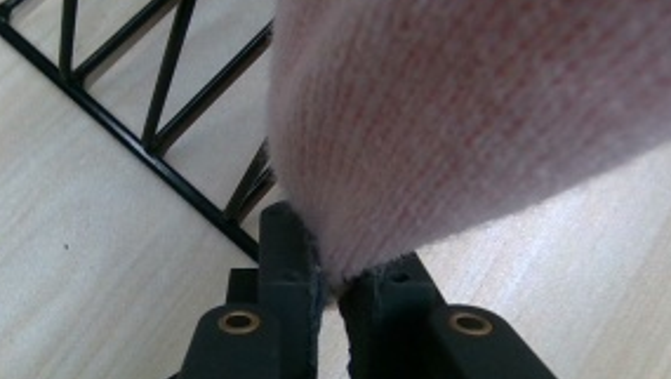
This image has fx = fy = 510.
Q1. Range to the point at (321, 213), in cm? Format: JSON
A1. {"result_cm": 8.2}

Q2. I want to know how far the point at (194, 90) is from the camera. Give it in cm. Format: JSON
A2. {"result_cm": 15.4}

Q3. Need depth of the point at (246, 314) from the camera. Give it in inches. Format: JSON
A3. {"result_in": 2.9}

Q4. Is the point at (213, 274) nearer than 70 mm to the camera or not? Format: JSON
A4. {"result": false}

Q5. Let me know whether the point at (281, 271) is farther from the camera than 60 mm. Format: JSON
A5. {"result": true}

